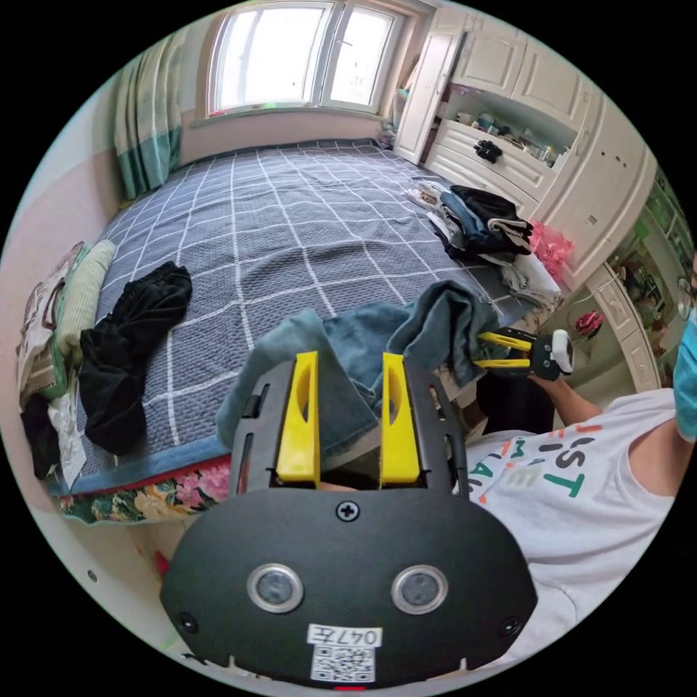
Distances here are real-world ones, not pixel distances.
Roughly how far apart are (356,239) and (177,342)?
573mm

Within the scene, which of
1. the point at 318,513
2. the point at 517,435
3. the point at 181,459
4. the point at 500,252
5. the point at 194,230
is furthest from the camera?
the point at 500,252

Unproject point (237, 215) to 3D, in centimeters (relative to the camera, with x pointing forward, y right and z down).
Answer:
(57.3, -41.4, -49.7)

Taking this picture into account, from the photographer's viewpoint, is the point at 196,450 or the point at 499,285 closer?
the point at 196,450

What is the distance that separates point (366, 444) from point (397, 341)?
199 millimetres

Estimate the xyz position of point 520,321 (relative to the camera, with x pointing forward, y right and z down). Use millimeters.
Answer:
(638, 671, -126)

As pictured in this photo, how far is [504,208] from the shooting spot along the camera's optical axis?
1.842ft

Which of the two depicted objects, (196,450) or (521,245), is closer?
(196,450)

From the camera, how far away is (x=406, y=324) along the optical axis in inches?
14.22

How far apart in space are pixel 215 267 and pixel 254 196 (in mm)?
488

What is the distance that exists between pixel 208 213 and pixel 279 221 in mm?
341

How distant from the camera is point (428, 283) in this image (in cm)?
58.3

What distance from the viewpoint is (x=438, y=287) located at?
1.178 ft

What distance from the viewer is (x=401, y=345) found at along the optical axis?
0.37 metres

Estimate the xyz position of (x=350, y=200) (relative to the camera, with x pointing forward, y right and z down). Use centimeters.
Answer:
(76.1, -0.2, -67.7)

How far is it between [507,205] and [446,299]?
0.73 meters

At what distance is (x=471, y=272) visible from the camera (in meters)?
0.67

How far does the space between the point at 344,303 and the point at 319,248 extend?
7.93 inches

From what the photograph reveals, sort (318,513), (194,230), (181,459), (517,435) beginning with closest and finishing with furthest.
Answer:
(318,513) < (181,459) < (517,435) < (194,230)

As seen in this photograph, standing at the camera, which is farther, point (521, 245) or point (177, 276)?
point (521, 245)

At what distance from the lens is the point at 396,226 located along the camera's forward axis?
709 millimetres

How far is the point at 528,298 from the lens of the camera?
70.0cm

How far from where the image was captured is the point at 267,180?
759 mm
